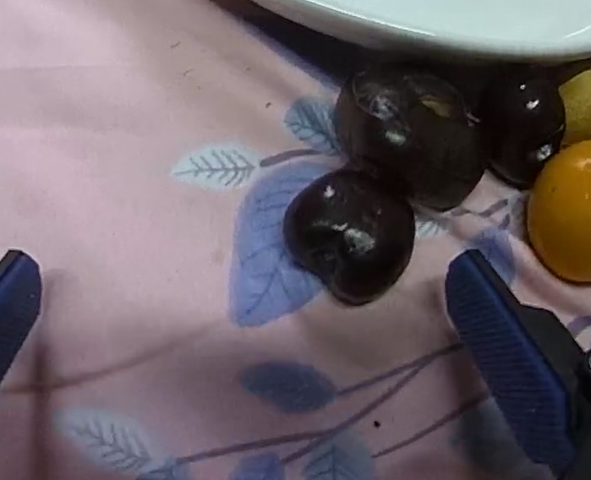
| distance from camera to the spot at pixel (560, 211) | 12 centimeters |
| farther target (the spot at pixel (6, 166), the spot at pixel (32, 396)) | the spot at pixel (6, 166) |
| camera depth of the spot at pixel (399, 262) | 12 centimeters |
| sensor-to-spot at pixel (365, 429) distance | 12 centimeters |
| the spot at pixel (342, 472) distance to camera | 11 centimeters |
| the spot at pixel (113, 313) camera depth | 12 centimeters |
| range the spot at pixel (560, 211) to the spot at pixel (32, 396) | 14 centimeters |
